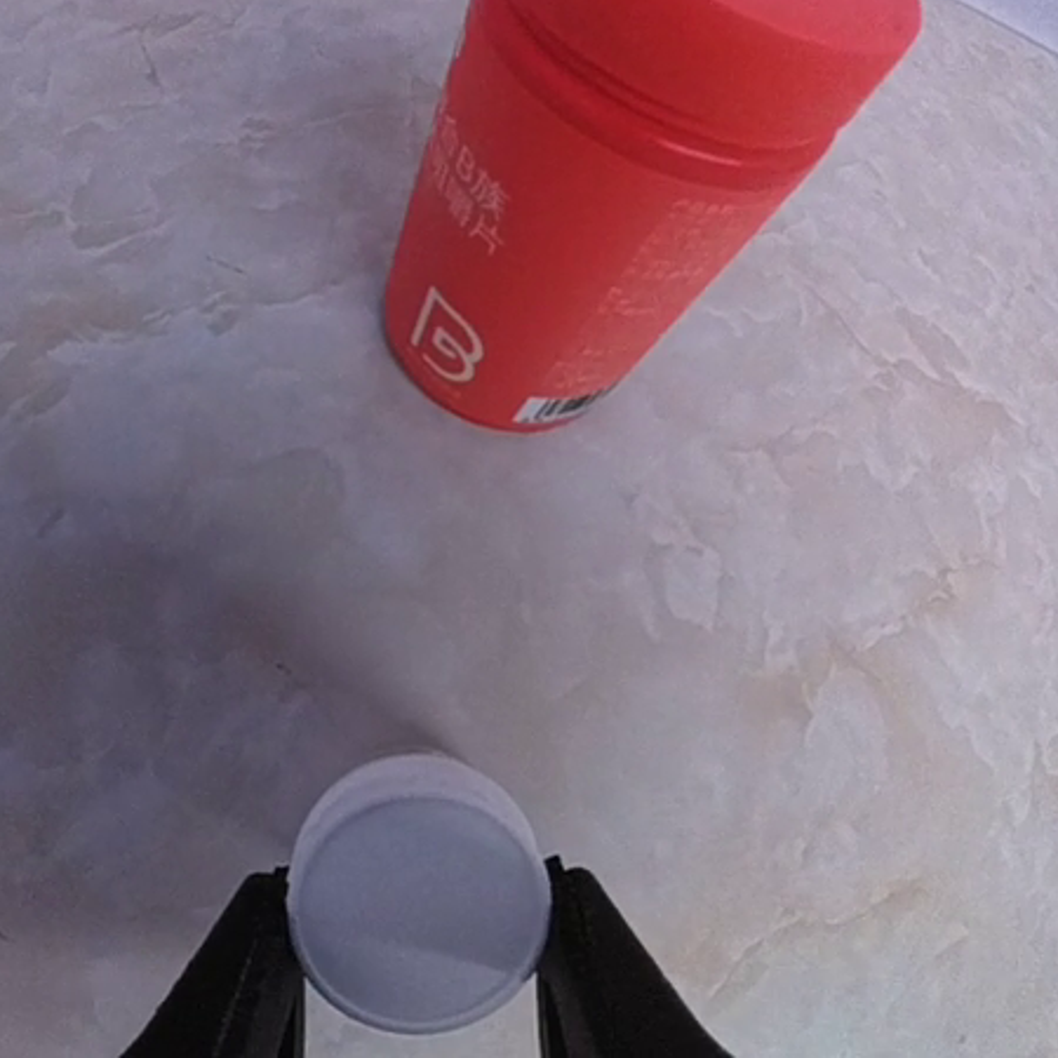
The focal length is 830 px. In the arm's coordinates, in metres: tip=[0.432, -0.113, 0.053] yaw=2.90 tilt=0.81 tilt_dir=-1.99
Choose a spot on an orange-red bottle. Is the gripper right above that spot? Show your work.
Orange-red bottle: pixel (652, 81)
Spot straight below the gripper: (417, 905)
Gap right in the image ≈ 0.019 m
Gap up in the image ≈ 0.083 m
Image right, in the arm's axes = (cos(yaw), sin(yaw)) = (cos(2.90), sin(2.90)) = (-0.971, 0.239)
Image up, in the arm's axes = (-sin(yaw), cos(yaw)) = (-0.239, -0.971)
Move = gap right × image right + gap up × image up = 0.019 × (-0.971, 0.239) + 0.083 × (-0.239, -0.971) = (-0.038, -0.076) m
Goal = tip + move = (0.432, -0.113) + (-0.038, -0.076) = (0.394, -0.189) m
Length of the move = √((-0.038)² + (-0.076)²) = 0.085 m
Lined up (within 0.02 m)? 0.085 ≥ 0.02, so no
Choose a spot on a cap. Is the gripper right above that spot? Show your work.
Cap: pixel (751, 36)
Spot straight below the gripper: (417, 905)
Gap right in the image ≈ 0.025 m
Gap up in the image ≈ 0.080 m
Image right, in the arm's axes = (cos(yaw), sin(yaw)) = (cos(2.90), sin(2.90)) = (-0.971, 0.239)
Image up, in the arm's axes = (-sin(yaw), cos(yaw)) = (-0.239, -0.971)
Move = gap right × image right + gap up × image up = 0.025 × (-0.971, 0.239) + 0.080 × (-0.239, -0.971) = (-0.043, -0.072) m
Goal = tip + move = (0.432, -0.113) + (-0.043, -0.072) = (0.389, -0.185) m
Length of the move = √((-0.043)² + (-0.072)²) = 0.084 m
Lined up (within 0.02 m)? 0.084 ≥ 0.02, so no
